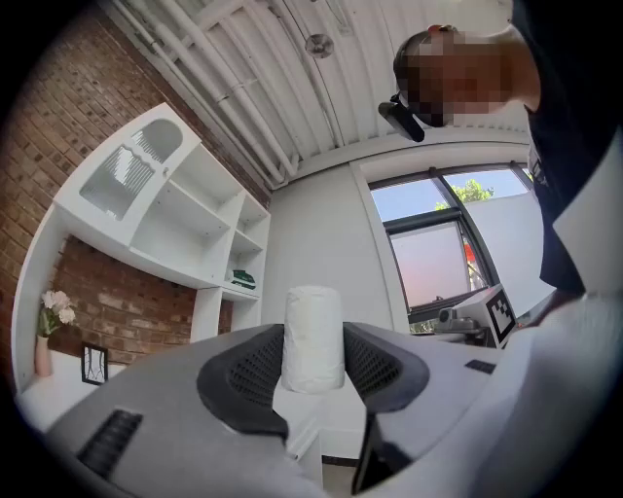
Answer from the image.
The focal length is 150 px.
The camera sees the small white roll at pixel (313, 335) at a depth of ninety-two millimetres.
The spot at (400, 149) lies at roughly one thousand four hundred fifteen millimetres from the camera.
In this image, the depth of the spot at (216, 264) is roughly six hundred seventy-eight millimetres.
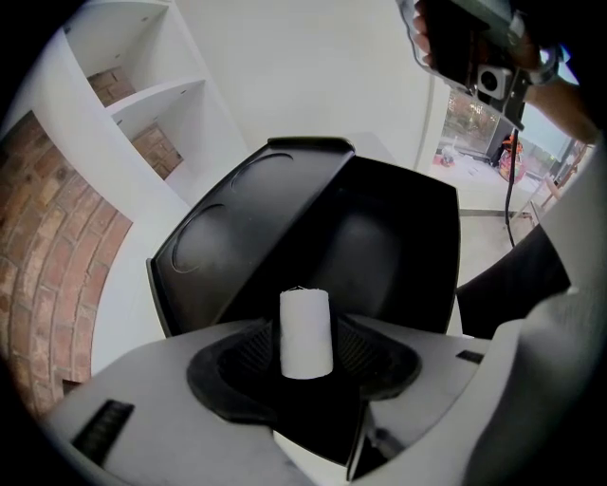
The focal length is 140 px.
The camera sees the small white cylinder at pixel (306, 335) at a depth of seventy-six millimetres.
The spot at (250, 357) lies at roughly sixty-one millimetres from the camera.
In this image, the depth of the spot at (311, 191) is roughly one hundred nineteen millimetres.
